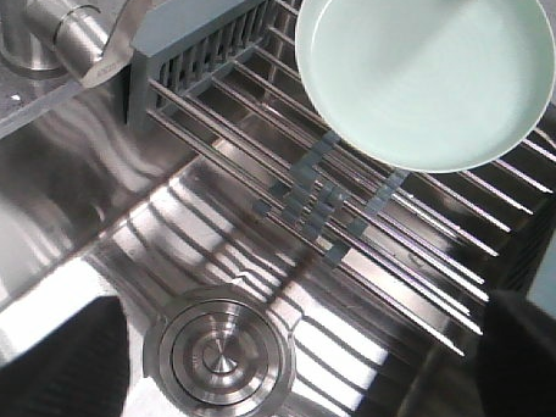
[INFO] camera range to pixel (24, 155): 42 centimeters
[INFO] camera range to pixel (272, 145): 59 centimeters
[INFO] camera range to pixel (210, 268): 59 centimeters
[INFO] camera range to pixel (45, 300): 54 centimeters
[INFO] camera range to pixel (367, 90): 44 centimeters
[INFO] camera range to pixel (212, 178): 63 centimeters
